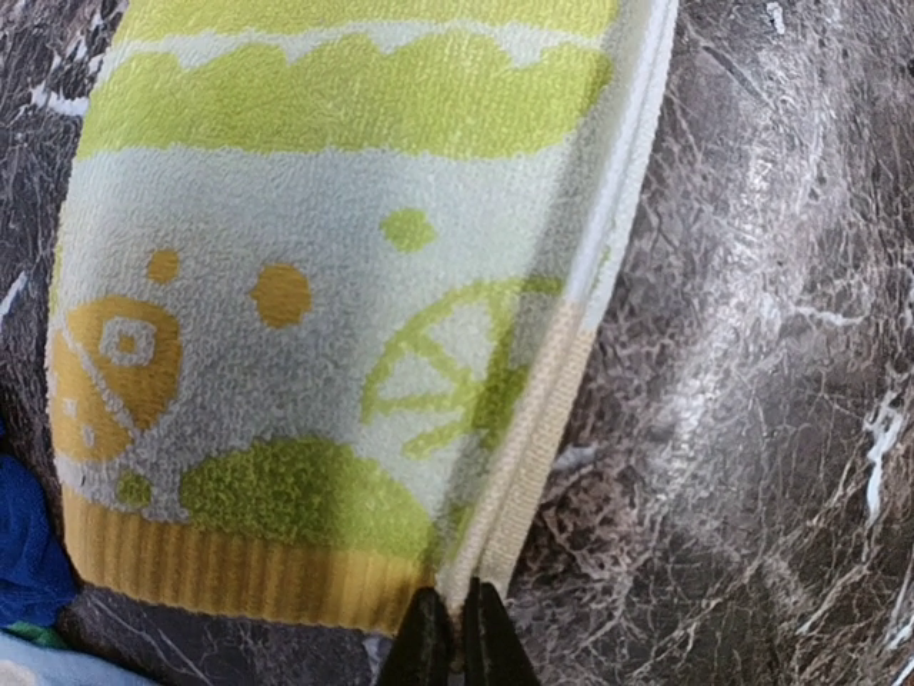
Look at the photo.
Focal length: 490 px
lateral offset of the blue towel near (52,585) from the gripper fingers?

left by 13.7 centimetres

lateral offset of the yellow ribbed hem near (160,563) from the gripper fingers?

left by 6.2 centimetres

How far to go forward till I'm level with the blue towel near (52,585)?

about 0.9 centimetres

The blue towel near (52,585): does the gripper go up or down in its camera picture to point straight at it?

down

Homework: in the wrist camera image, how far above or below the gripper axis is the yellow ribbed hem near (160,563)?

up by 1.1 centimetres

